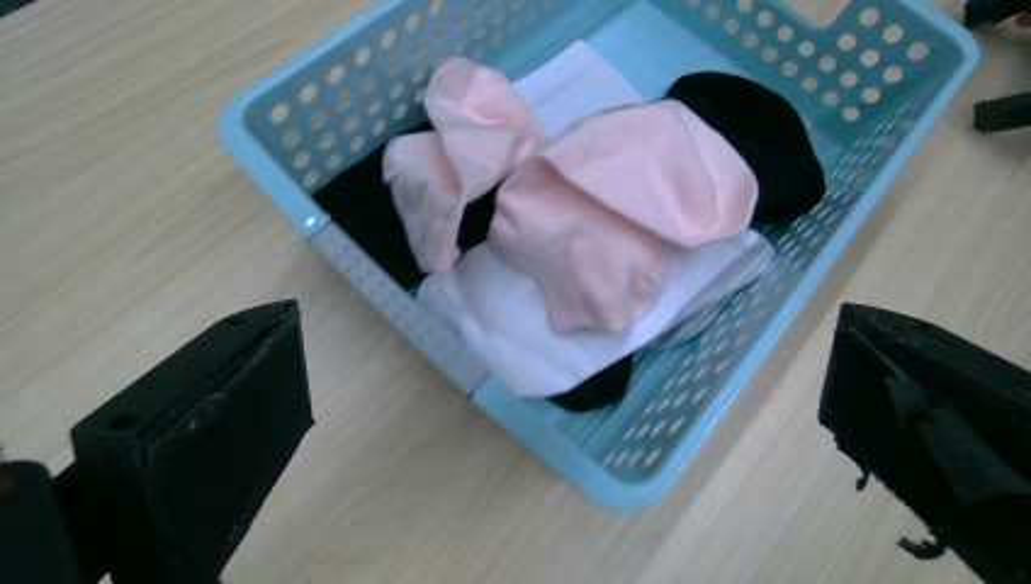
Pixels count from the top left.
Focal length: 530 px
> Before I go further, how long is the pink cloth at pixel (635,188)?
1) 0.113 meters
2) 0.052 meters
1
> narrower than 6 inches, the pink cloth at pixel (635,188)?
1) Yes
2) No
1
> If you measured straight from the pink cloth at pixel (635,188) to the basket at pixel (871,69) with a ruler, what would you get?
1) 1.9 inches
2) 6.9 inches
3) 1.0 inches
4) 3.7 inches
2
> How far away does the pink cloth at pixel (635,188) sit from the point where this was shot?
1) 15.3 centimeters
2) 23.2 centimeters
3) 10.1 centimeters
2
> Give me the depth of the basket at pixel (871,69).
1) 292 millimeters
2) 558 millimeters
1
